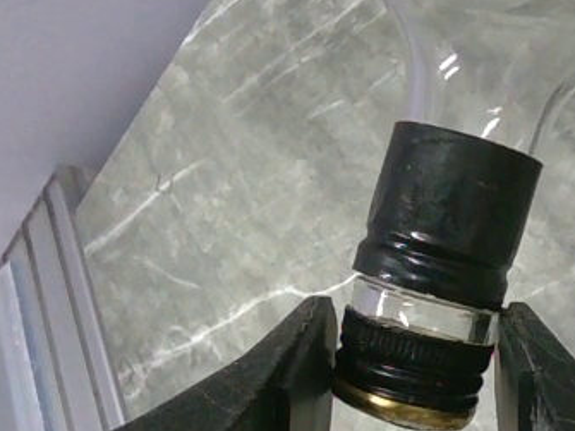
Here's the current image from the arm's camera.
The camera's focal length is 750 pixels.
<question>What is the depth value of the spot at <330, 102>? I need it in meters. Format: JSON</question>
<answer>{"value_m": 0.292}</answer>
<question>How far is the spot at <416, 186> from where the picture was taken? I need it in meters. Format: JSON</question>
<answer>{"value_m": 0.129}</answer>
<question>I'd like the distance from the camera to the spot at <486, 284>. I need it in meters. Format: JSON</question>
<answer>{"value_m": 0.127}</answer>
